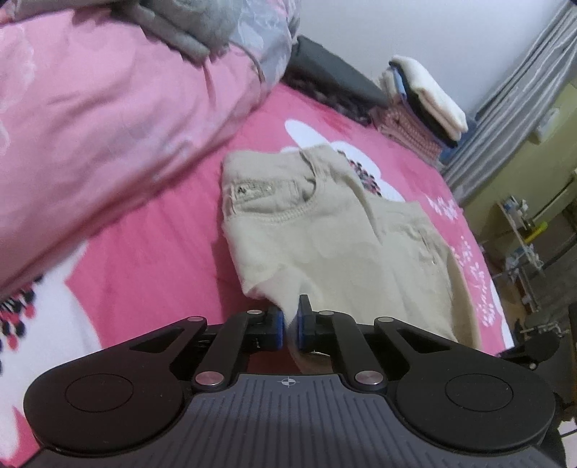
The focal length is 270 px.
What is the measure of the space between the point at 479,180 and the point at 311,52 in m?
1.510

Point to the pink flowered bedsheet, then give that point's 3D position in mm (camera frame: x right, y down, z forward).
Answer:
(151, 266), at (-100, 24, 176)

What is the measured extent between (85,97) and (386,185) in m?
0.458

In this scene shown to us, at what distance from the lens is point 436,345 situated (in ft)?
0.238

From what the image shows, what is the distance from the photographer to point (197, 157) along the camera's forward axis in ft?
0.806

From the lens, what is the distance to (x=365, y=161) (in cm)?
47.8

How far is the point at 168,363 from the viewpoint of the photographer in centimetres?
6.4

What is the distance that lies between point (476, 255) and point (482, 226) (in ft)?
5.672

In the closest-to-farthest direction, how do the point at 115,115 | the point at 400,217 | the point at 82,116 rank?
the point at 82,116
the point at 115,115
the point at 400,217

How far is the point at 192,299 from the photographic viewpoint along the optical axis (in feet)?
0.584

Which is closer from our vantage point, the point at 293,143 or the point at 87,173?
the point at 87,173

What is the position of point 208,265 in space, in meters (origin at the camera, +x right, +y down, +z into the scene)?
(-0.062, 0.024, 0.201)

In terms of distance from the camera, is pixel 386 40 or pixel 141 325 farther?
pixel 386 40

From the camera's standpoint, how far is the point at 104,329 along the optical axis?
0.132 meters

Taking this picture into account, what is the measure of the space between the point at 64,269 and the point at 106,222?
0.051 m

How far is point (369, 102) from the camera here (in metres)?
0.603

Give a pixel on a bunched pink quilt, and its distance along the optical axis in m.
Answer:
[101,119], 0.130 m

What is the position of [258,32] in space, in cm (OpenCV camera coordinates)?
(-4.5, -29.7, 30.9)

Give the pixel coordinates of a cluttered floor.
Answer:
[523,252]

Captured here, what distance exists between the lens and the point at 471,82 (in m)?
1.264
